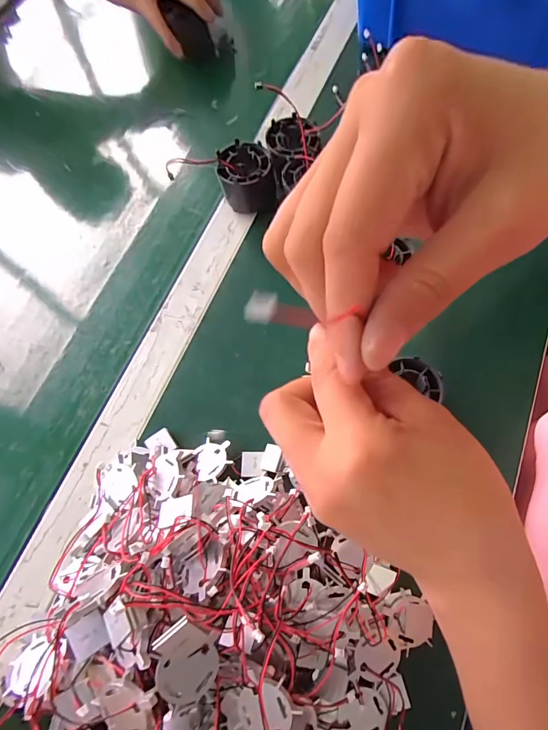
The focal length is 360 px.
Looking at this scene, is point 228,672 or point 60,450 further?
point 60,450

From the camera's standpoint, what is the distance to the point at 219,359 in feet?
1.122

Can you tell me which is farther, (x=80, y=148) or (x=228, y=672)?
(x=80, y=148)

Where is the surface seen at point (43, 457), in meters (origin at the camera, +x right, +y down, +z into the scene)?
(-0.184, 0.085, 0.326)

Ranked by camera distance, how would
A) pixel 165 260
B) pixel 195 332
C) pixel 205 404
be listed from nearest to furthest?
pixel 205 404, pixel 195 332, pixel 165 260

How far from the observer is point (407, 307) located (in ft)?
0.365

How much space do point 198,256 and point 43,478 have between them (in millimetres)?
239

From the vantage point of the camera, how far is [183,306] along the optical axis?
0.373 metres

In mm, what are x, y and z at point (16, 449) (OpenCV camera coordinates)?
(-207, 79, 334)

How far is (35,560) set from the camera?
0.282m

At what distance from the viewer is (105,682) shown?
0.182 metres

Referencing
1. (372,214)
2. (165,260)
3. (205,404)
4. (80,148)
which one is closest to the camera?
(372,214)

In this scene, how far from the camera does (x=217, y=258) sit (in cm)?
39.4

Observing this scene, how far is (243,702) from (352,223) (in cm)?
23.8

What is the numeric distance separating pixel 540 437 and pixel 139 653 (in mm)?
307

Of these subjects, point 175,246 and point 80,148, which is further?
point 80,148

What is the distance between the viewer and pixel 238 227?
1.341ft

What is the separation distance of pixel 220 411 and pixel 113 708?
20.3 centimetres

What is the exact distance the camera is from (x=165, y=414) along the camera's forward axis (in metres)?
0.324

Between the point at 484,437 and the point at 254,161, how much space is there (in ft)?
1.053

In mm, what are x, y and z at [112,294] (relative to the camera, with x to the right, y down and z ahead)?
(-144, -55, 399)

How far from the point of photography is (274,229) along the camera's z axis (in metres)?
0.144

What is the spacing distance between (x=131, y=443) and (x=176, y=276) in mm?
165
